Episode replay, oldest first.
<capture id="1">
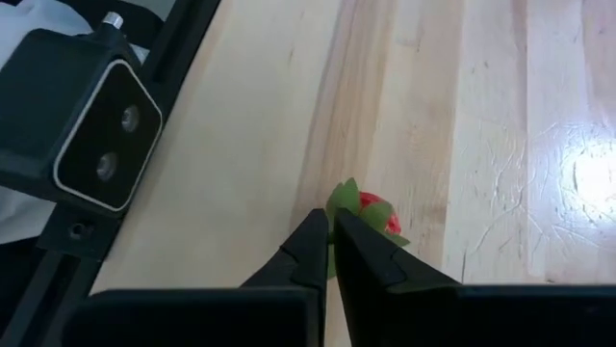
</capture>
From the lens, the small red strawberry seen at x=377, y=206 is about 137 millimetres away.
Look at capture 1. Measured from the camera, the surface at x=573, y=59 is 204 millimetres away.
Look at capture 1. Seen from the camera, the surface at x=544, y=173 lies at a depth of 172 millimetres.
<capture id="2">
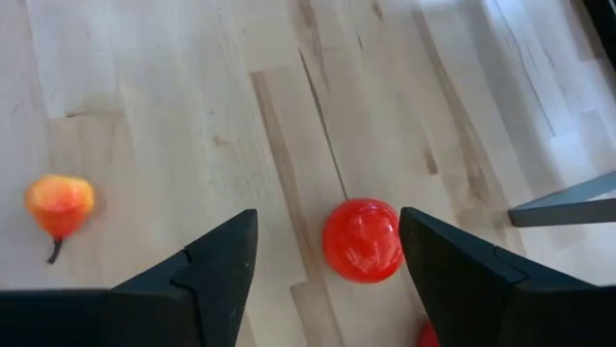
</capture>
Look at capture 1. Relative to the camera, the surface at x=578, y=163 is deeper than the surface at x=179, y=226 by 49 millimetres.
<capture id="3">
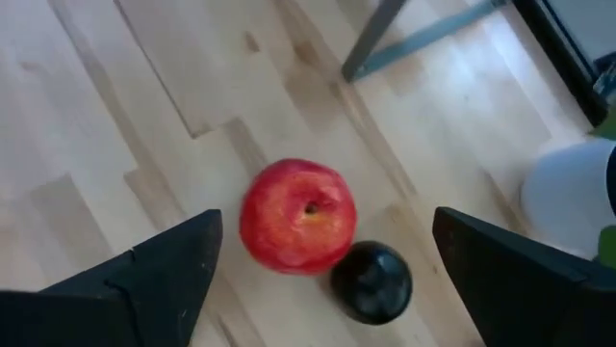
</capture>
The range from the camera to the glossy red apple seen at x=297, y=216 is 185 millimetres.
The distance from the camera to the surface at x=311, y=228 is 185 millimetres.
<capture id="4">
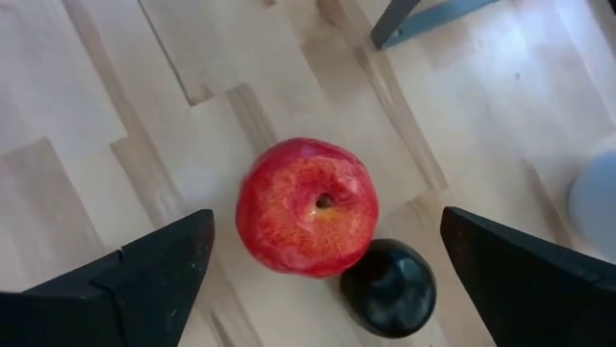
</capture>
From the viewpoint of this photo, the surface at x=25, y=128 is 195 millimetres away.
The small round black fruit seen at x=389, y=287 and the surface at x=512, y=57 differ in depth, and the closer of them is the small round black fruit seen at x=389, y=287.
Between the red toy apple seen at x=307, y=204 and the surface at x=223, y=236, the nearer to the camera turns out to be the red toy apple seen at x=307, y=204.
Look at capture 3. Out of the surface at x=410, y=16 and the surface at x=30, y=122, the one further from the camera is the surface at x=410, y=16.
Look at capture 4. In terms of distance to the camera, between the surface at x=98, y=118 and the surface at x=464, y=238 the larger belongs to the surface at x=98, y=118.
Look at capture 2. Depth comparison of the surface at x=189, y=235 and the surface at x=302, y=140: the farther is the surface at x=302, y=140.
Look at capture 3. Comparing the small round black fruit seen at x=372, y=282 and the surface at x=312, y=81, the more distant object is the surface at x=312, y=81.
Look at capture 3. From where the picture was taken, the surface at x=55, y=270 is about 215 millimetres away.
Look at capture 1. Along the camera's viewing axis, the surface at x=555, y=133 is 182 millimetres out.
